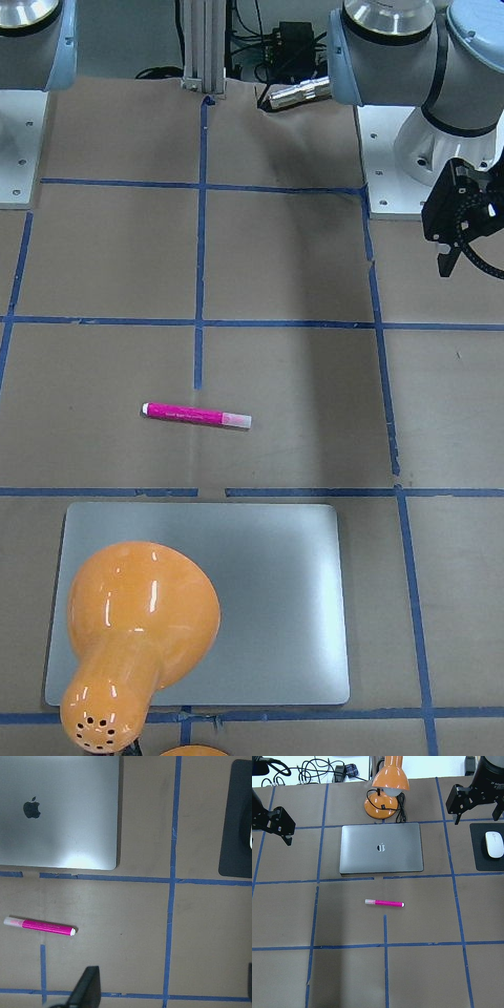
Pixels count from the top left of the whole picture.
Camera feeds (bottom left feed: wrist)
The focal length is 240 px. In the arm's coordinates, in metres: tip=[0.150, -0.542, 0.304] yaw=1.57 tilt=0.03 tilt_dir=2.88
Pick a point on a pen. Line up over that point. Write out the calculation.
Pen: at (39, 925)
Where the gripper would land: (159, 899)
Error right in the picture ≈ -0.231 m
Error up in the picture ≈ -0.043 m
Picture right, in the arm's axes = (cos(yaw), sin(yaw)) = (cos(1.57), sin(1.57)) = (0.001, 1.000)
Picture up, in the arm's axes = (-sin(yaw), cos(yaw)) = (-1.000, 0.001)
Move = error right * picture right + error up * picture up = -0.231 * (0.001, 1.000) + (-0.043) * (-1.000, 0.001) = (0.043, -0.231) m
New position = tip + move = (0.150, -0.542) + (0.043, -0.231) = (0.193, -0.773) m
Distance to move = sqrt(0.043^2 + (-0.231)^2) = 0.235 m
Already lined up (within 0.02 m)? 0.235 >= 0.02, so no
